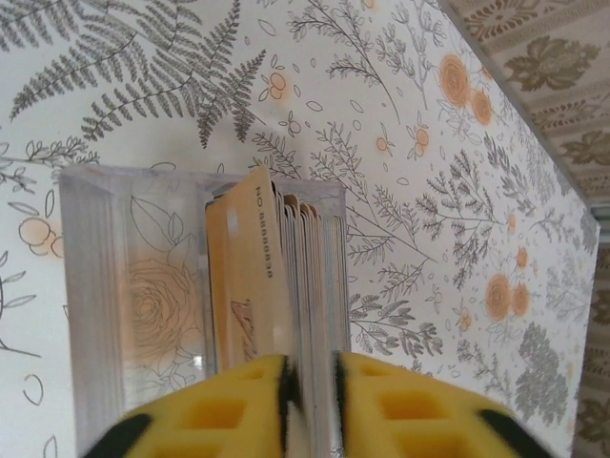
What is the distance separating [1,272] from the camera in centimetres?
12.3

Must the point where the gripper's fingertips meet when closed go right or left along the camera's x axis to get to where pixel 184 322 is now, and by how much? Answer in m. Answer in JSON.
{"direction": "left", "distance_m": 0.054}

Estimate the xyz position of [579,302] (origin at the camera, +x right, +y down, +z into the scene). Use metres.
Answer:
(0.315, 0.086, 0.426)

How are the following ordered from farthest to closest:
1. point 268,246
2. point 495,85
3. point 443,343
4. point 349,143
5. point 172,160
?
point 495,85, point 443,343, point 349,143, point 172,160, point 268,246

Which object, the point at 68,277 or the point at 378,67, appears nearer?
the point at 68,277

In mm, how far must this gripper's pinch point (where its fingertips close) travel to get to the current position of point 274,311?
20

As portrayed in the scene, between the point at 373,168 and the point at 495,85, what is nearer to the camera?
the point at 373,168

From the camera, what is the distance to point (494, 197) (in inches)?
12.44

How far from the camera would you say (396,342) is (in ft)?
0.782

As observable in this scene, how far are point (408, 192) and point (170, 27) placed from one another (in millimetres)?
167

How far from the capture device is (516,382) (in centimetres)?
33.2

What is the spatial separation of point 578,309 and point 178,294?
1.499 feet

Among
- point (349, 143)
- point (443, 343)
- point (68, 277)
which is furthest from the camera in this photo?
point (443, 343)

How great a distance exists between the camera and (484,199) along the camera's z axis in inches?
12.06

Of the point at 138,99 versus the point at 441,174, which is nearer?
the point at 138,99

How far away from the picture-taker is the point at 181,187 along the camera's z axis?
160 mm

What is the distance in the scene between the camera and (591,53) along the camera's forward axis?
0.315m

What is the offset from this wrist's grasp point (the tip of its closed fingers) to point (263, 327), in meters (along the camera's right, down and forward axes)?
(-0.014, -0.006, 0.017)

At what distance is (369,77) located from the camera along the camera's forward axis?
230 millimetres

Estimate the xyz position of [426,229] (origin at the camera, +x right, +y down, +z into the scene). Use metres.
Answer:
(0.083, 0.001, 0.259)

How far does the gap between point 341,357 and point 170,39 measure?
5.83 inches

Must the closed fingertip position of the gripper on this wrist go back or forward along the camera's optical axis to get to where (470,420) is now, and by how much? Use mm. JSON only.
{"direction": "back", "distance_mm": 34}

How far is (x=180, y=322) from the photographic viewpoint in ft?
0.518

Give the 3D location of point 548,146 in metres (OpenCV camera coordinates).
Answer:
(0.250, -0.085, 0.383)

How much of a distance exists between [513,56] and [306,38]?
24.1 centimetres

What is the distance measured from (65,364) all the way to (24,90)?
0.098 m

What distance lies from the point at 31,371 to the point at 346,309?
14.4cm
